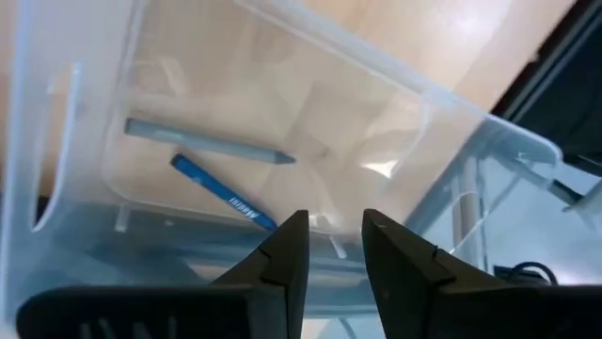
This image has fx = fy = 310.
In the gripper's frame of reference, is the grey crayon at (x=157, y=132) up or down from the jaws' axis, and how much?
up 2.2 centimetres

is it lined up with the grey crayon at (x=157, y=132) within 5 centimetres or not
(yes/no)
no

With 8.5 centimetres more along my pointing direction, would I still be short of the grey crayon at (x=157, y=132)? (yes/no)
no

